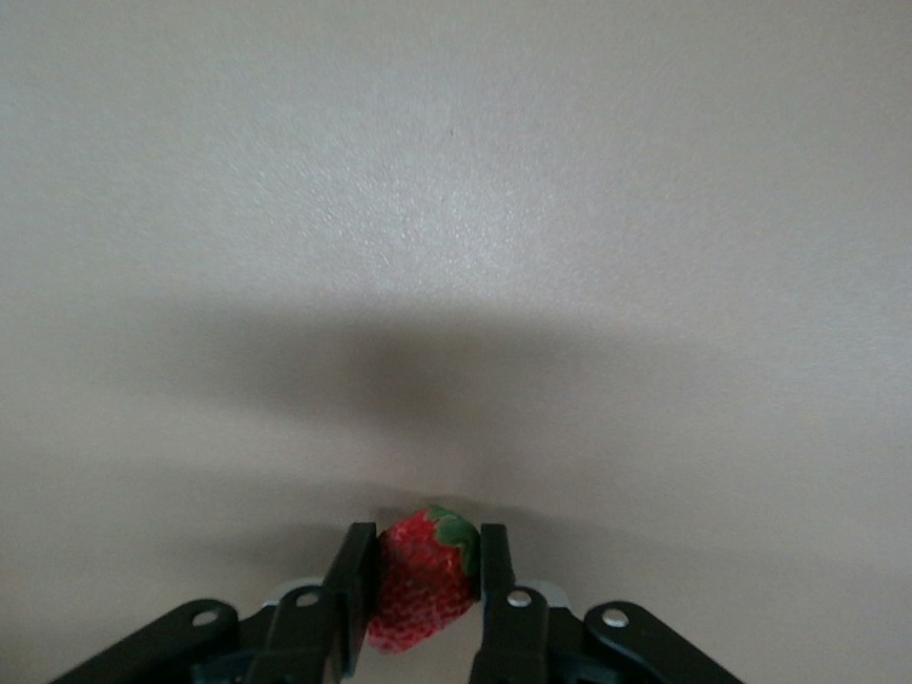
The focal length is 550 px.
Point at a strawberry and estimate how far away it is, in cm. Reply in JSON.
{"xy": [419, 582], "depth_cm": 14.3}
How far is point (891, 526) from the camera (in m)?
0.18
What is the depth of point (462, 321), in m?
0.16
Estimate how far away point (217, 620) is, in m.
0.11
